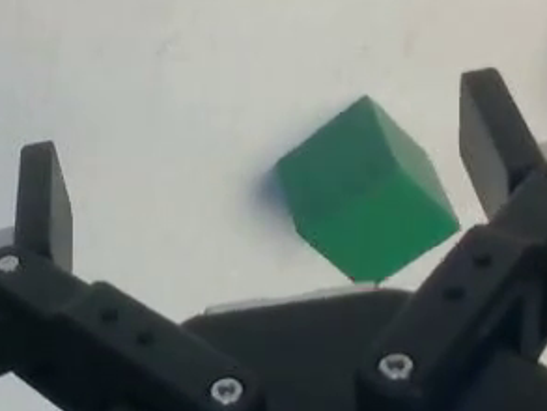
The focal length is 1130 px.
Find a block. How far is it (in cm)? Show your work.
Pixel: (366, 200)
Opposite edges: (317, 133), (411, 258)
Span in the image = sqrt((411 - 317)^2 + (258 - 133)^2) = 156 px
Real span ≈ 6.7 cm
Depth = focal length * real span / span in the image = 1130 * 6.7 / 156 = 48.5 cm
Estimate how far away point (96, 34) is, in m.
0.452
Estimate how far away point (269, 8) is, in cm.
45.0
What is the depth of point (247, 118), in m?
0.486
